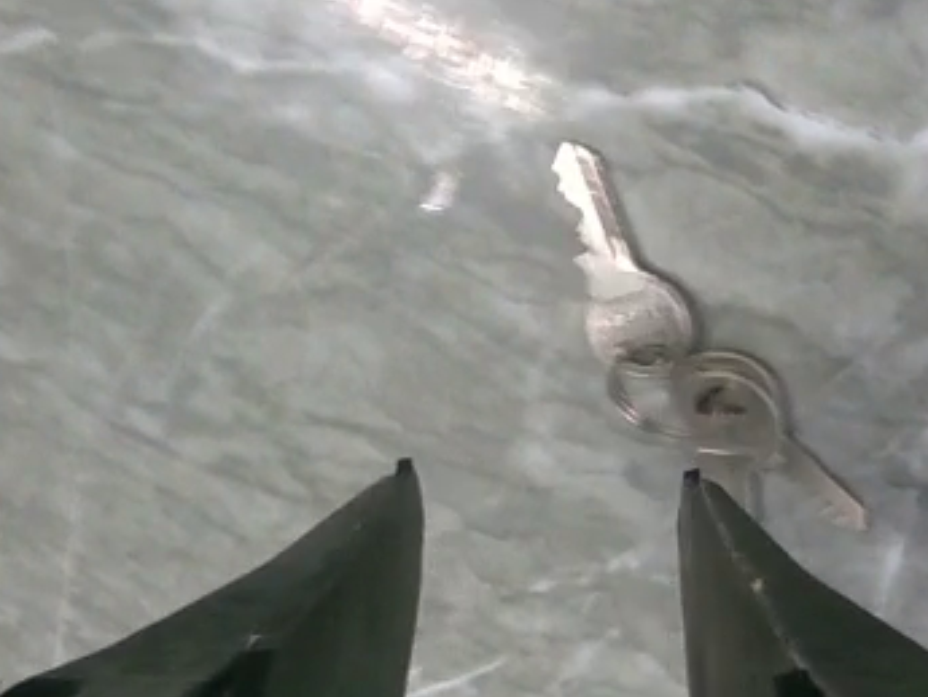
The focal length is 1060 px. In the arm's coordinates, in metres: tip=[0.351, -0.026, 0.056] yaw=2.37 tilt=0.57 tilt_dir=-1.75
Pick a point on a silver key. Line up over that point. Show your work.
Silver key: pixel (644, 326)
Where the gripper would land: (632, 393)
Offset right in the picture ~ 0.002 m
Offset up in the picture ~ 0.013 m
Picture right, in the arm's axes = (cos(yaw), sin(yaw)) = (cos(2.37), sin(2.37)) = (-0.717, 0.697)
Picture up, in the arm's axes = (-sin(yaw), cos(yaw)) = (-0.697, -0.717)
Move = offset right * picture right + offset up * picture up = 0.002 * (-0.717, 0.697) + 0.013 * (-0.697, -0.717) = (-0.010, -0.008) m
New position = tip + move = (0.351, -0.026) + (-0.010, -0.008) = (0.341, -0.034) m
Distance to move = sqrt((-0.010)**2 + (-0.008)**2) = 0.013 m
Lined up before moving (within 0.02 m)? 0.013 < 0.02, so yes
